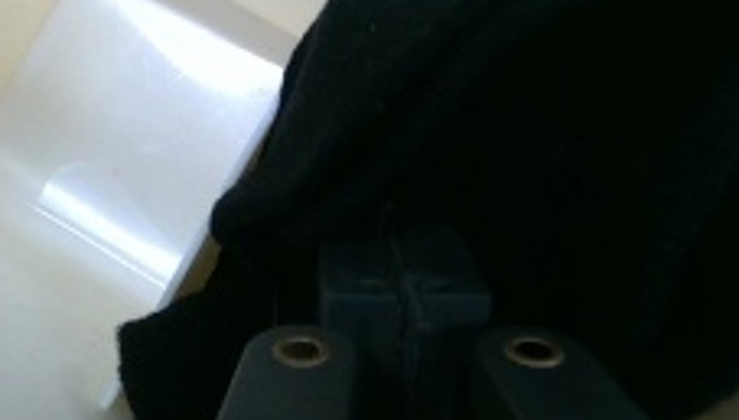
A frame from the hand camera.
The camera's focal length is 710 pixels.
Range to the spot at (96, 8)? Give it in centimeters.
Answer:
13.5 centimeters
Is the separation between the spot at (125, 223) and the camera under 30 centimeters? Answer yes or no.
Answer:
yes
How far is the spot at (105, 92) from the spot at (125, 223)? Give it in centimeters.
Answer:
2.6 centimeters
